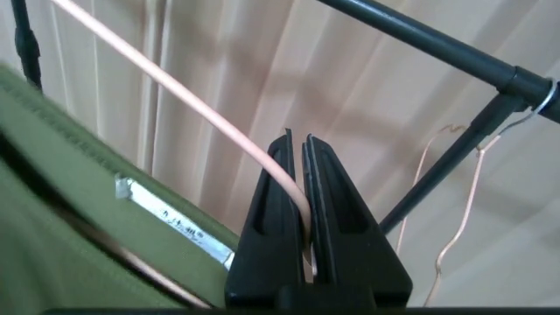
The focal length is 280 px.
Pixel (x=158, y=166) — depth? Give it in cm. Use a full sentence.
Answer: The range from the camera to pixel (x=158, y=166) is 91.0 centimetres.
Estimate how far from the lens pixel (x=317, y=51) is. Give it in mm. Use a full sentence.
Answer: The depth of pixel (x=317, y=51) is 548 millimetres.
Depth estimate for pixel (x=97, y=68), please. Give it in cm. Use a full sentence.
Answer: From the viewpoint of this photo, pixel (x=97, y=68) is 71.9 centimetres away.
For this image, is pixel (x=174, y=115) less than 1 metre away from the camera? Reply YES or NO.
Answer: YES
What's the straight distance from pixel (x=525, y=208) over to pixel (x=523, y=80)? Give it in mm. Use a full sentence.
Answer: Going straight from pixel (x=525, y=208) to pixel (x=523, y=80) covers 579 millimetres.
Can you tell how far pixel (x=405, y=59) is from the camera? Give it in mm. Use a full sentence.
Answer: The depth of pixel (x=405, y=59) is 516 millimetres.
